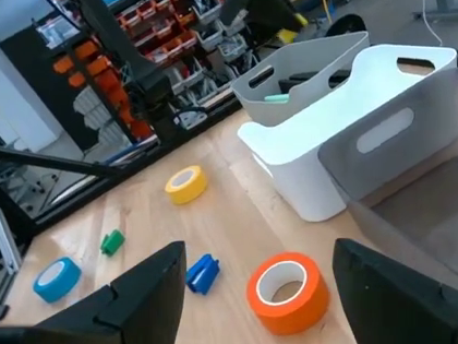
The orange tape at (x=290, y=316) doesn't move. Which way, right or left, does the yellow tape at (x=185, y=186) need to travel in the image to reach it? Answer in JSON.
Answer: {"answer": "right"}
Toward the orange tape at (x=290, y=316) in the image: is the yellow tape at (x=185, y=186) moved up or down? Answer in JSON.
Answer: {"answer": "down"}
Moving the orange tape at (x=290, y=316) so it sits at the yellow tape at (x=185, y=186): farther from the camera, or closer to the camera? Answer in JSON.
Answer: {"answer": "farther"}
